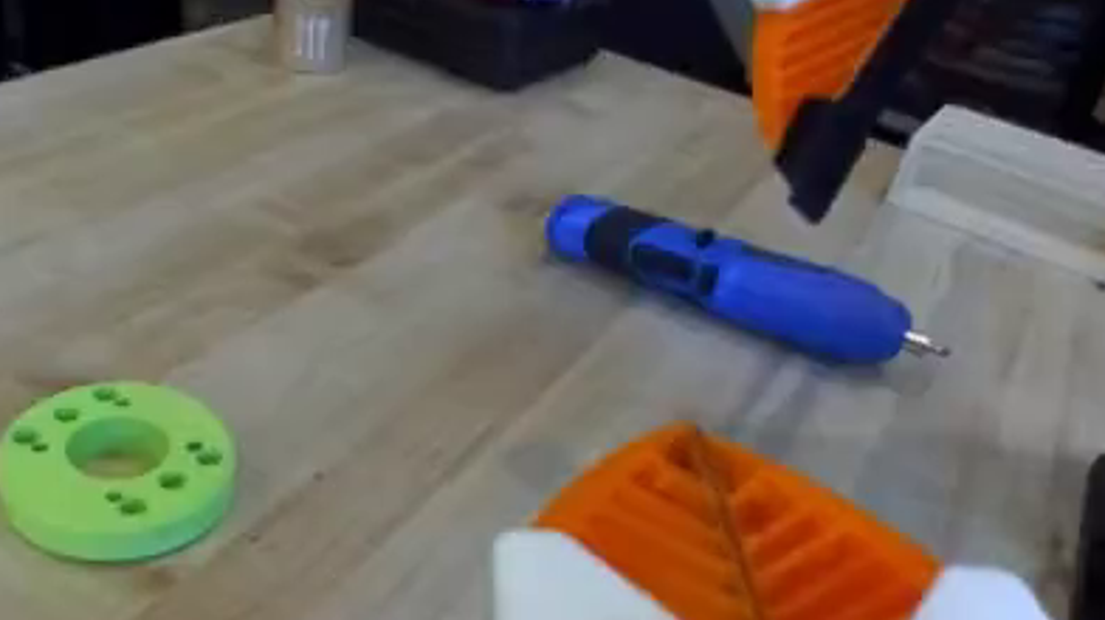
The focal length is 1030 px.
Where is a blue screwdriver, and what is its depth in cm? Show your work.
Location: (731, 277)
Opposite edges: (549, 221), (907, 341)
Apparent size = sqrt((907 - 549)^2 + (341 - 221)^2) = 378 px
Actual size: about 20.5 cm
Distance from the camera = focal length * actual size / apparent size = 1030 * 20.5 / 378 = 55.9 cm
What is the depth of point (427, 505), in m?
0.416
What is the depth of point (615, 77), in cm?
89.5
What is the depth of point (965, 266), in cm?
68.9
